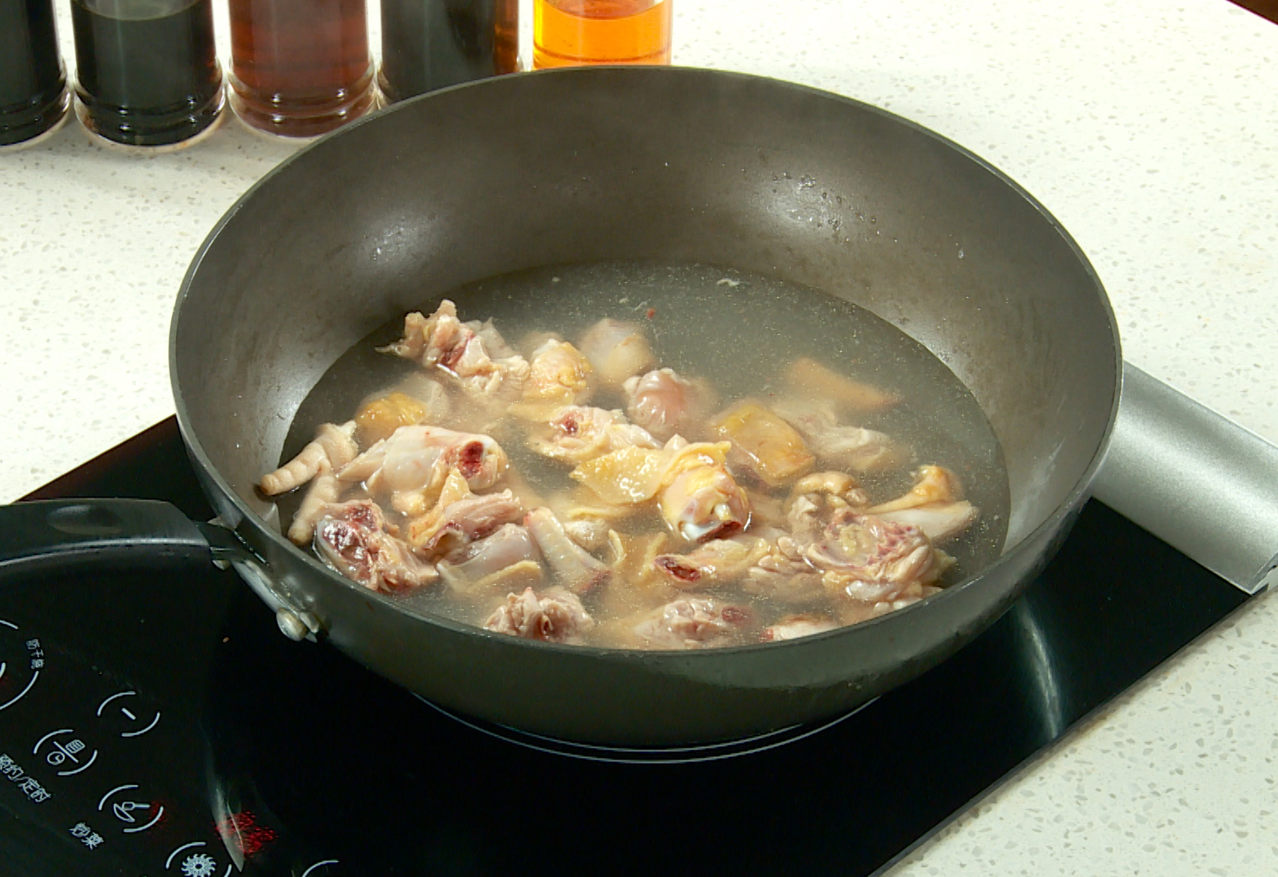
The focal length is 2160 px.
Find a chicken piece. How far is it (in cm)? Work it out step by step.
Pixel: (652, 472)
Edges: (574, 480), (722, 464)
Apparent span = sqrt((722 - 574)**2 + (480 - 464)**2) = 149 px
Real span ~ 5.0 cm
Depth = focal length * real span / apparent span = 2160 * 5.0 / 149 = 72.5 cm
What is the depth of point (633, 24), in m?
0.846
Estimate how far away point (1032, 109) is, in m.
0.920
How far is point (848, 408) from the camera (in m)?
0.765
